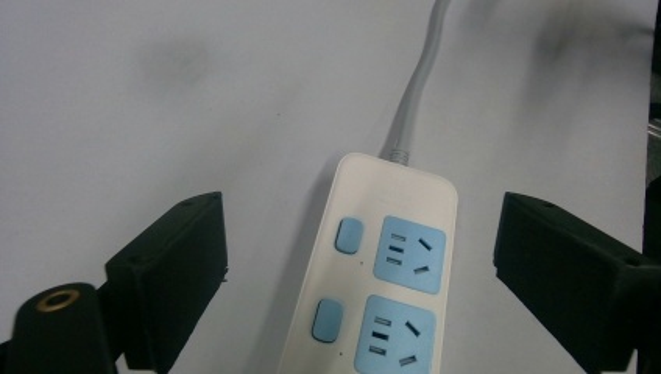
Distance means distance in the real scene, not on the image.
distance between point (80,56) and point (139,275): 0.249 m
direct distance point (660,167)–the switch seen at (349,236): 0.263 m
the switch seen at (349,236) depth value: 0.173 m
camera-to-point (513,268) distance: 0.090 m
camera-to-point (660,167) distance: 0.260 m
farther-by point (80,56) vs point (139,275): 0.174 m
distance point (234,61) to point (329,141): 0.096 m
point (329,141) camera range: 0.232 m
